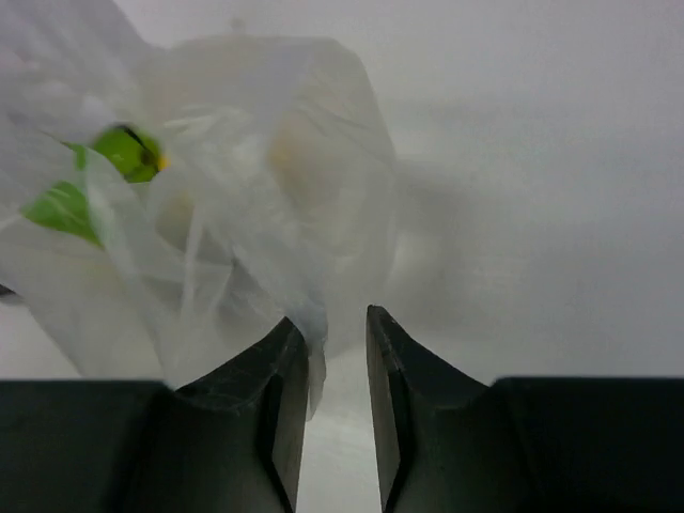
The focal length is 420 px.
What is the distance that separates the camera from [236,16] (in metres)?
0.402

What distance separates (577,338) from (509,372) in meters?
0.043

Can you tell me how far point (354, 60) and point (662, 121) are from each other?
213mm

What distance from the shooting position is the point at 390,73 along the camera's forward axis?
0.320 m

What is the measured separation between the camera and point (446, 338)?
0.873ft

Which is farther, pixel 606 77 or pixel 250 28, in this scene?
pixel 250 28

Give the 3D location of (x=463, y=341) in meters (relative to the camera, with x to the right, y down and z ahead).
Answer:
(0.078, 0.054, 0.261)

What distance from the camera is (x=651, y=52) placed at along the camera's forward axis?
0.816ft

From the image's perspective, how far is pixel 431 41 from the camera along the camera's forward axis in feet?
1.022

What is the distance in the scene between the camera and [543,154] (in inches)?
10.36

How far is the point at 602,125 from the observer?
25.2cm

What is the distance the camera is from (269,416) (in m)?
0.069

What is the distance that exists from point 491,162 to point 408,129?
65 millimetres

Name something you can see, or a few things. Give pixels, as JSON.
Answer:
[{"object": "green fruit", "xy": [128, 153]}]

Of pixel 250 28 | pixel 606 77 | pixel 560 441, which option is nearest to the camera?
pixel 560 441

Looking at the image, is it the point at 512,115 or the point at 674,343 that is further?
the point at 512,115

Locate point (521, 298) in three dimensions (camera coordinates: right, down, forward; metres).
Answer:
(0.110, 0.026, 0.252)

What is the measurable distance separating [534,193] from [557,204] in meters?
0.015
